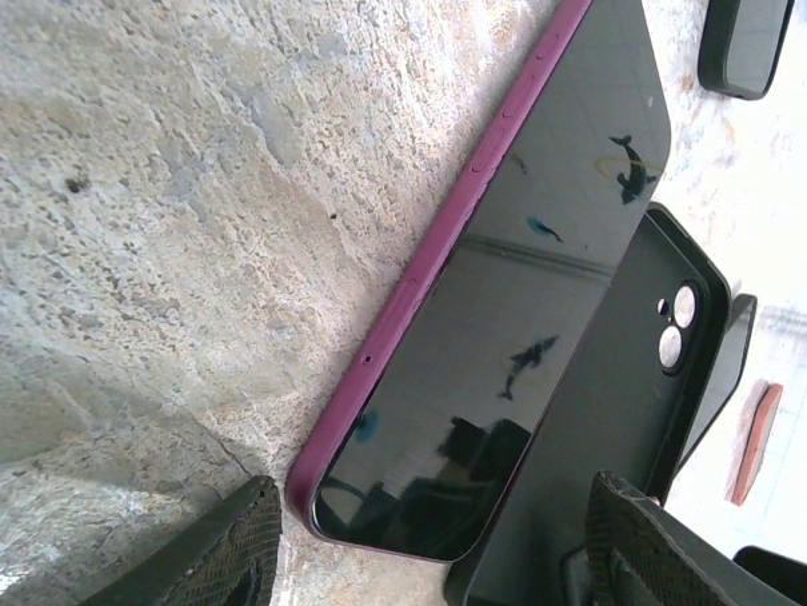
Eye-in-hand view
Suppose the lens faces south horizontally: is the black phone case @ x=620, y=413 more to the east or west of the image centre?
West.
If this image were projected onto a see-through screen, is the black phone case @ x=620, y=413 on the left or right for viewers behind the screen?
Left.
